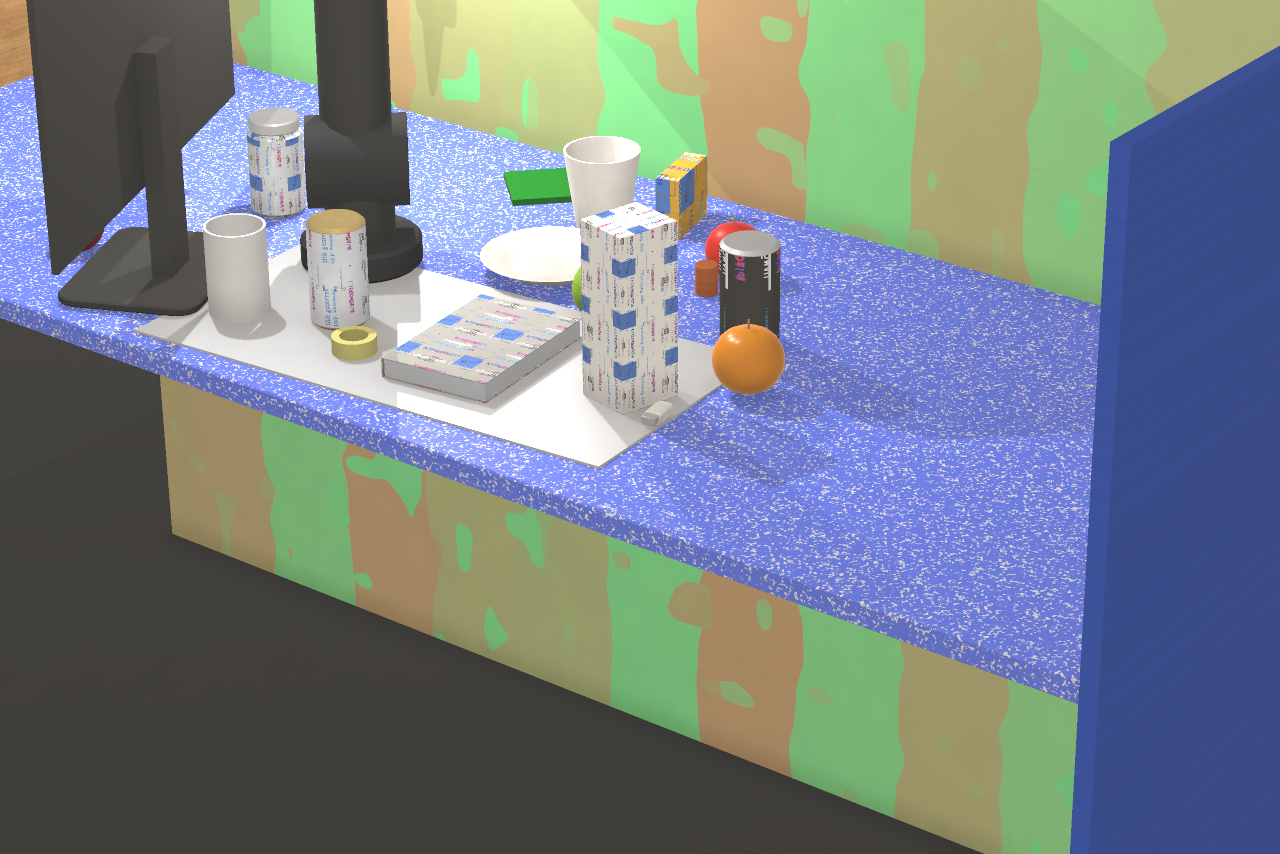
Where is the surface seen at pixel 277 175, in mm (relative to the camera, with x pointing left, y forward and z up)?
(432, 3980, 299)

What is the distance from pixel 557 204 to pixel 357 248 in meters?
0.431

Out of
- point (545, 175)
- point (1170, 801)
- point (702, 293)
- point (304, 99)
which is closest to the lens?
point (1170, 801)

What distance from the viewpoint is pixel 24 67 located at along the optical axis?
6.667 m

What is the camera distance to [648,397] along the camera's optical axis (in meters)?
3.523

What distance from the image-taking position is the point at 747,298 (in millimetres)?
3617

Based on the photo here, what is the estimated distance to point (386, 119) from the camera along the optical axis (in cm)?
379.7

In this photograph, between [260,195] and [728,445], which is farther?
[260,195]

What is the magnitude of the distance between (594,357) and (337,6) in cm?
54.0

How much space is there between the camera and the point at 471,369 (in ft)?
11.678

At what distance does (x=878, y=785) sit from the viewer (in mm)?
4240

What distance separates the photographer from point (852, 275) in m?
3.841

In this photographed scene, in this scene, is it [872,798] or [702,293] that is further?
[872,798]

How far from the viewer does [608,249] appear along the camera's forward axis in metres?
3.443

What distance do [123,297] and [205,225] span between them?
138mm

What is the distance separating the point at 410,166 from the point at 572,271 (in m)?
0.406

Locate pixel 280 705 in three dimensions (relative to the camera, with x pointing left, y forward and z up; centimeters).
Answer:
(48.5, 450.7, -37.6)
